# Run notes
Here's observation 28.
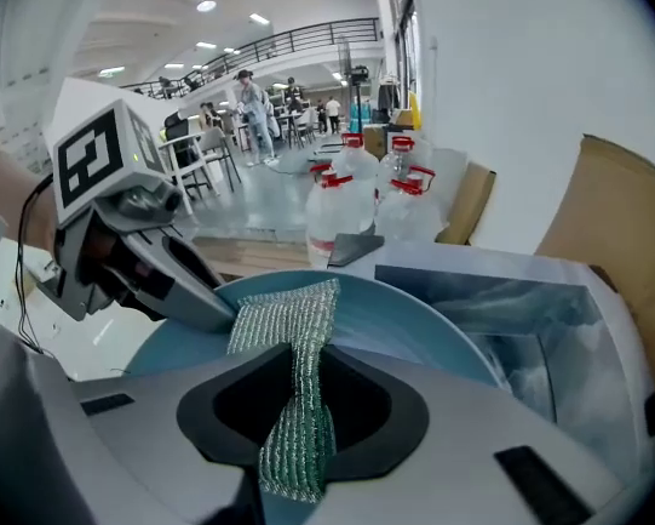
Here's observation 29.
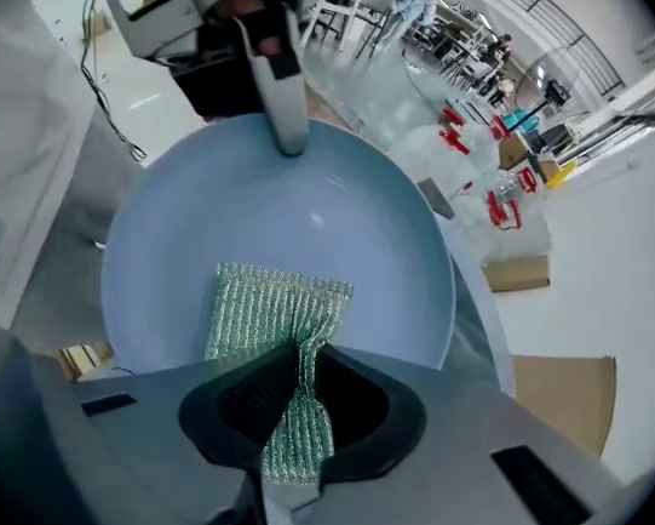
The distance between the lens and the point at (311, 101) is 974 millimeters.
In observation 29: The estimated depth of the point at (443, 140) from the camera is 524 millimeters.
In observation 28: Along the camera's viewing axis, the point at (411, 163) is 810 millimeters out.
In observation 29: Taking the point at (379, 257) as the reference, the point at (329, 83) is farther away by 913 millimeters.
